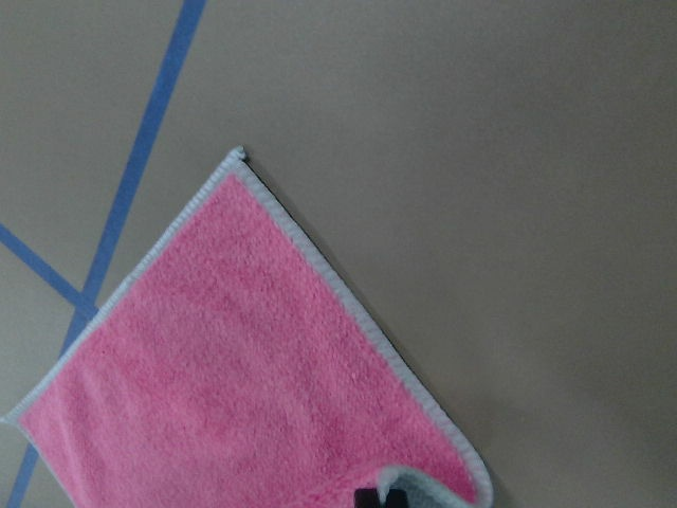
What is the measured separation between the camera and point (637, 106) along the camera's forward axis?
15.0 cm

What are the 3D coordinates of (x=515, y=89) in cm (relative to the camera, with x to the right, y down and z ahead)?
(5.9, -5.4, 16.2)

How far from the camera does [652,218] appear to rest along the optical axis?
15.4 centimetres

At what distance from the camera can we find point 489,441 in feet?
0.62

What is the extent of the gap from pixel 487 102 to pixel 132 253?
0.18 m

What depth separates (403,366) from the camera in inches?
7.68

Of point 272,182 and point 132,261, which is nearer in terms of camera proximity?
point 272,182

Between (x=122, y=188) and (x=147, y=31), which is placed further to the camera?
(x=122, y=188)

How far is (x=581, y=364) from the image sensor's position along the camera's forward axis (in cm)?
17.1

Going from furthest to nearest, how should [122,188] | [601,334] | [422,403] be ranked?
[122,188], [422,403], [601,334]

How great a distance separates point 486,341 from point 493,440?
4.0 cm

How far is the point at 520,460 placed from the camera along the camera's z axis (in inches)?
7.31

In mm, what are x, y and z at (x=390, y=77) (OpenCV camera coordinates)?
(19, -63, 177)

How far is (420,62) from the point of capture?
172 mm

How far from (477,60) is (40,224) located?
23.4 centimetres

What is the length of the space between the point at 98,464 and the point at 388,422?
183 mm

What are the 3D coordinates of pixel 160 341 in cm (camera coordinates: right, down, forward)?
(-8.9, 4.4, 24.3)

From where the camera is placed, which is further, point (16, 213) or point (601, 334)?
point (16, 213)

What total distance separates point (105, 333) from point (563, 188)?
0.23 meters

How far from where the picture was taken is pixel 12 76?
24.9cm

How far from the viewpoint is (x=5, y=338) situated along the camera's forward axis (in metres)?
0.29

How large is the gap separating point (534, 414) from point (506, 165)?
0.301 feet

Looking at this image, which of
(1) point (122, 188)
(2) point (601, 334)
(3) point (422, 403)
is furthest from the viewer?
(1) point (122, 188)
